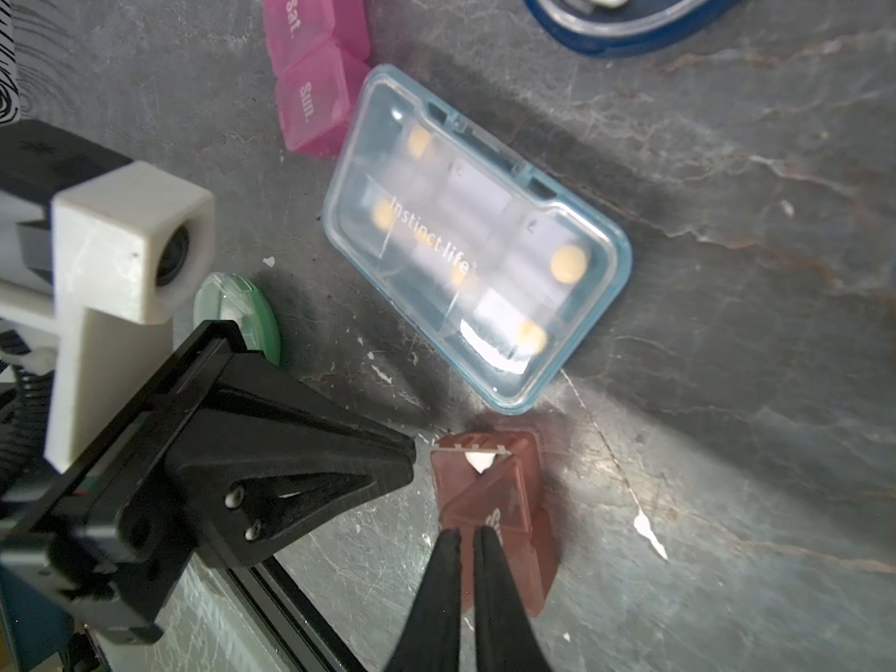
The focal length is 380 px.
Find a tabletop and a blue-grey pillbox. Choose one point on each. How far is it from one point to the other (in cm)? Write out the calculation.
Tabletop: pixel (790, 372), depth: about 10.5 cm
Blue-grey pillbox: pixel (474, 263), depth: about 14.3 cm
Difference in the image plane: about 9.1 cm
Depth difference = 14.3 - 10.5 = 3.8 cm
Straight-line distance = sqrt(difference in the image plane^2 + depth difference^2) = sqrt(9.1^2 + 3.8^2) = 9.9 cm
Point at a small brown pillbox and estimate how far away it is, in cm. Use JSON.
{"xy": [492, 484], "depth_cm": 13.5}
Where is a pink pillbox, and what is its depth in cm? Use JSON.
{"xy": [314, 73], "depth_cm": 15.1}
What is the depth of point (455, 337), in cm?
14.3
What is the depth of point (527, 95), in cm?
13.1
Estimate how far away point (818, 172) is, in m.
0.096
